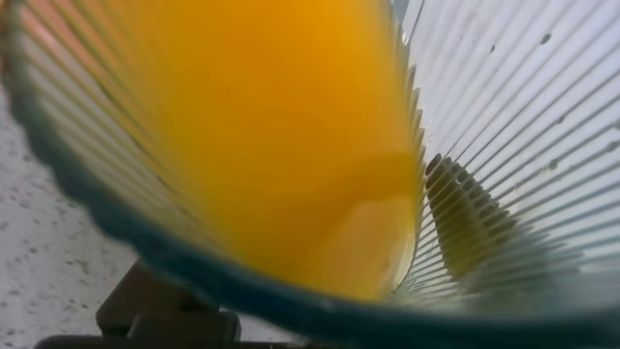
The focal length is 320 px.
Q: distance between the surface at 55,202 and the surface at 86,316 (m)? 0.061
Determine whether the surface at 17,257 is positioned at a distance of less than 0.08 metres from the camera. No.
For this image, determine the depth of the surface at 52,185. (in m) 0.130
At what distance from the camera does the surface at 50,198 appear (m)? 0.133
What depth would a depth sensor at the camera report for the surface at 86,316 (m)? 0.153
